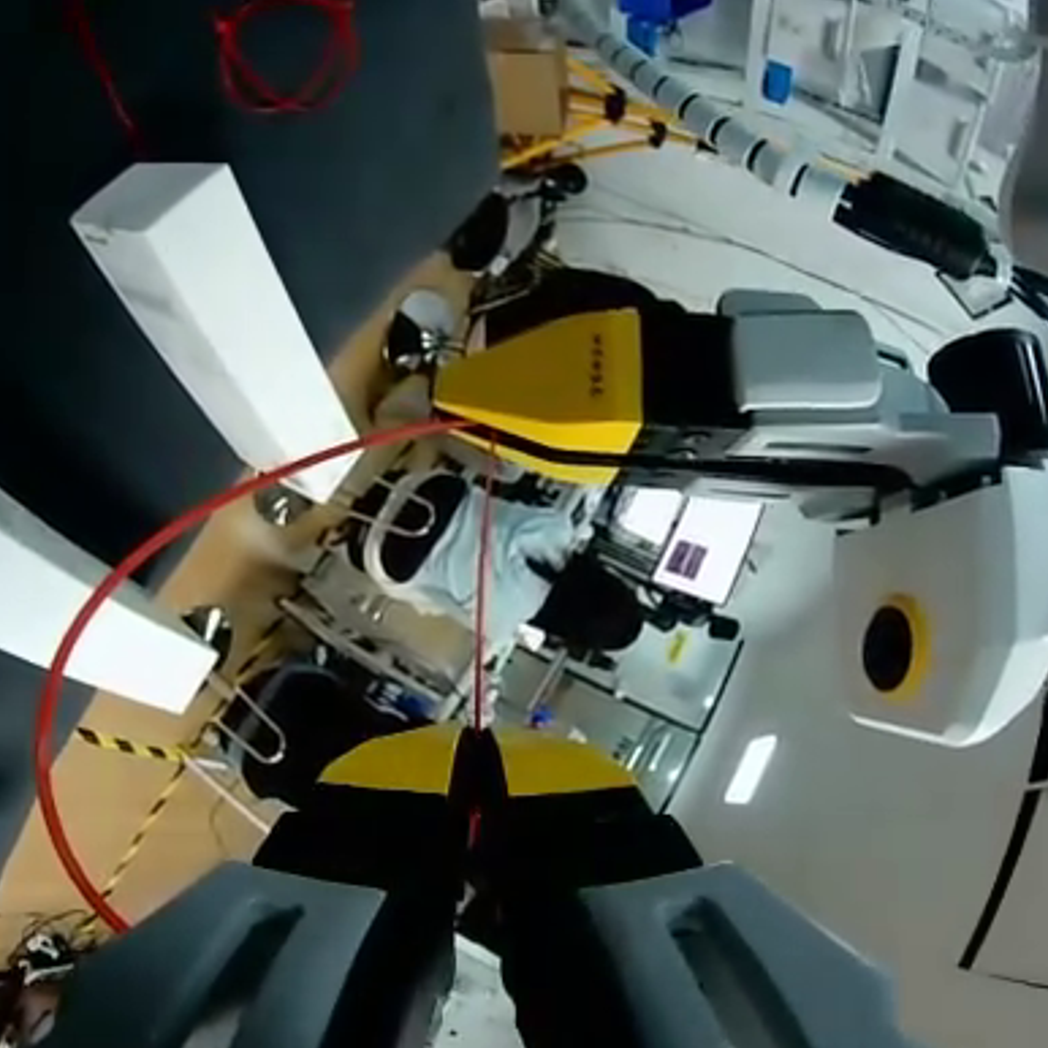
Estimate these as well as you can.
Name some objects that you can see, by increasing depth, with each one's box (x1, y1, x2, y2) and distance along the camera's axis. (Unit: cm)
- white rectangular block: [71, 163, 356, 502]; 24.8 cm
- cardboard box: [483, 19, 567, 138]; 109.9 cm

